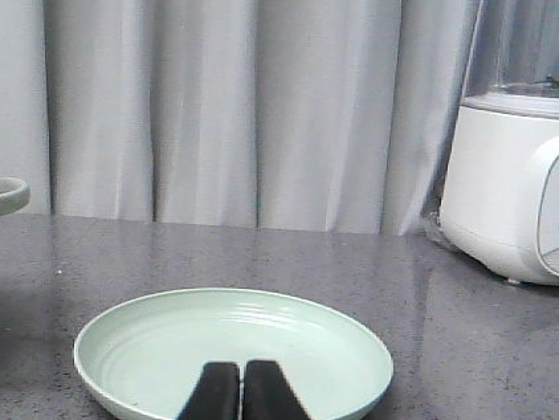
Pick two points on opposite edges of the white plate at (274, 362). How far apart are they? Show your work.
Actual size ≈ 19.1 cm
Opposite edges: (76, 362), (391, 362)
Size in the image = 391 - 76 = 315 px
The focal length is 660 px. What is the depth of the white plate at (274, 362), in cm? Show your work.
Distance from the camera = focal length * actual size / size in the image = 660 * 19.1 / 315 = 40.0 cm
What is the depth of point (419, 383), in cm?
44.4
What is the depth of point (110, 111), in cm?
77.8
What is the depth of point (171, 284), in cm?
59.8
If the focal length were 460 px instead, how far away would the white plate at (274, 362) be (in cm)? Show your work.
Distance from the camera = focal length * actual size / size in the image = 460 * 19.1 / 315 = 27.9 cm
